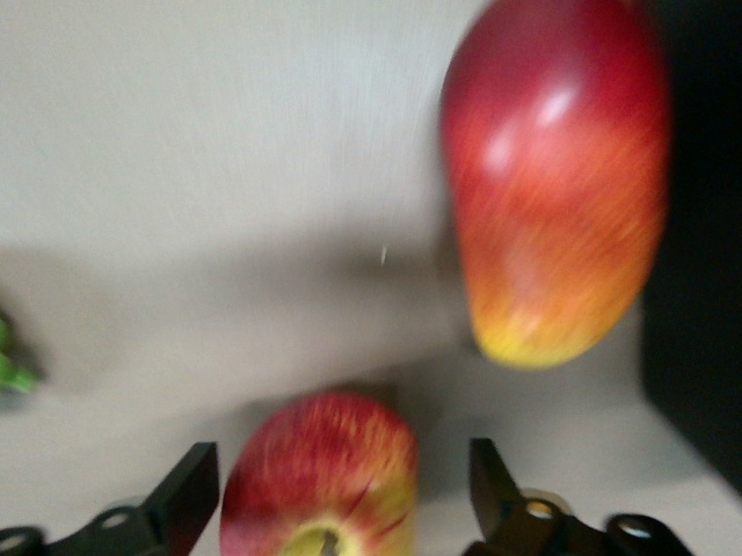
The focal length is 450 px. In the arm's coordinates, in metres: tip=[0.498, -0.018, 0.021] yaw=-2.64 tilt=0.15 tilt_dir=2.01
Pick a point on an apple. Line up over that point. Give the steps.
Apple: pixel (319, 475)
Where the gripper would land: (346, 452)
Gap right in the image ≈ -0.006 m
Gap up in the image ≈ 0.009 m (as if seen from straight overhead; perspective puts the point's pixel below the landing spot)
Image right, in the arm's axes = (cos(yaw), sin(yaw)) = (cos(-2.64), sin(-2.64)) = (-0.877, -0.481)
Image up, in the arm's axes = (-sin(yaw), cos(yaw)) = (0.481, -0.877)
Move = gap right · image right + gap up · image up = -0.006 · (-0.877, -0.481) + 0.009 · (0.481, -0.877) = (0.010, -0.005) m
Target = tip + move = (0.498, -0.018) + (0.010, -0.005) = (0.508, -0.023) m
Distance to move = √(0.010² + (-0.005)²) = 0.011 m
Lined up already (within 0.02 m)? 0.011 < 0.02, so yes
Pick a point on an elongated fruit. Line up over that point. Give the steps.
Elongated fruit: pixel (555, 174)
Where the gripper would land: (346, 452)
Gap right in the image ≈ 0.060 m
Gap up in the image ≈ 0.098 m
Image right, in the arm's axes = (cos(yaw), sin(yaw)) = (cos(-2.64), sin(-2.64)) = (-0.877, -0.481)
Image up, in the arm's axes = (-sin(yaw), cos(yaw)) = (0.481, -0.877)
Move = gap right · image right + gap up · image up = 0.060 · (-0.877, -0.481) + 0.098 · (0.481, -0.877) = (-0.005, -0.115) m
Target = tip + move = (0.498, -0.018) + (-0.005, -0.115) = (0.493, -0.133) m
Distance to move = √((-0.005)² + (-0.115)²) = 0.115 m
Lined up already (within 0.02 m)? 0.115 ≥ 0.02, so no
